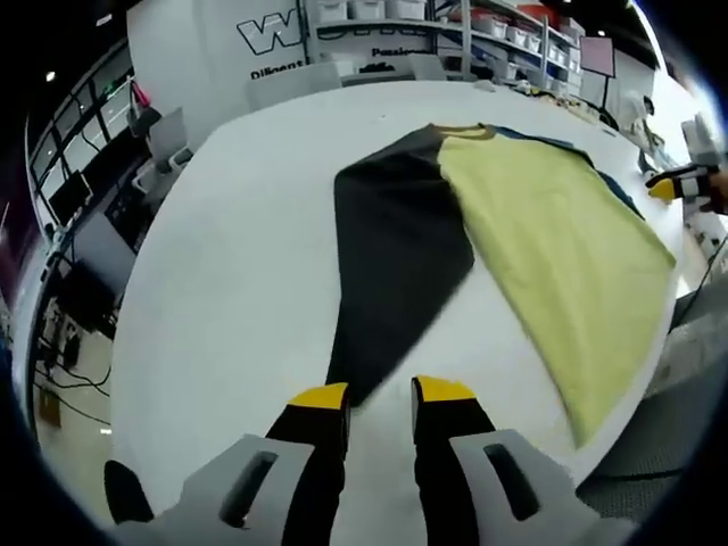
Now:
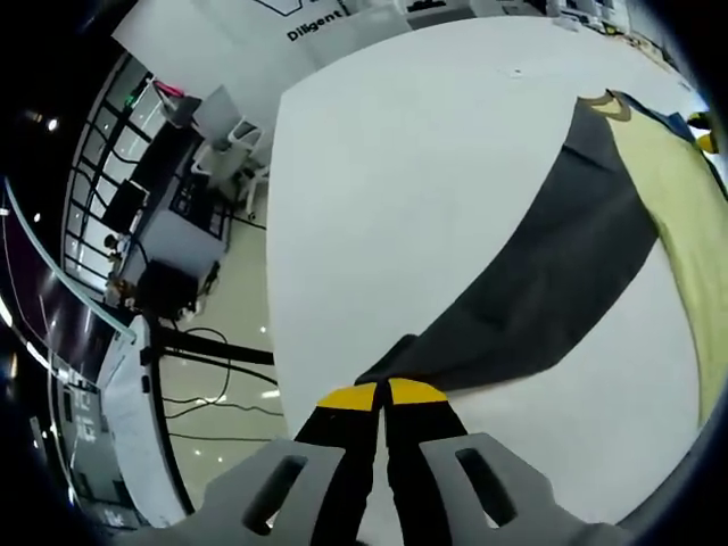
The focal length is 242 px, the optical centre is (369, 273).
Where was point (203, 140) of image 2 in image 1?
[150, 157]
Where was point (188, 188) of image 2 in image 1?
[124, 199]
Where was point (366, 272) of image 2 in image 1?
[189, 244]
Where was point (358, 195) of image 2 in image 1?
[209, 199]
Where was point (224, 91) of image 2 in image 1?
[181, 114]
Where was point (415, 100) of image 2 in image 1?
[285, 139]
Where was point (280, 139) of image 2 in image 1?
[192, 163]
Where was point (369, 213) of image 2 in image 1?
[208, 210]
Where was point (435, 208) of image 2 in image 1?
[244, 205]
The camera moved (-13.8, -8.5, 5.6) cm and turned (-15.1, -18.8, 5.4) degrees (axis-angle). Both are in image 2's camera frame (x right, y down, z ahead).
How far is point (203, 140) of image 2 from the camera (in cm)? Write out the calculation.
Same point in image 1: (150, 157)
Lens distortion: too large to triangulate
Depth by eye: about 150.4 cm
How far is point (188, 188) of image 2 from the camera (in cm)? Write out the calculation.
Same point in image 1: (124, 199)
Lens distortion: too large to triangulate
Depth by eye: about 139.2 cm
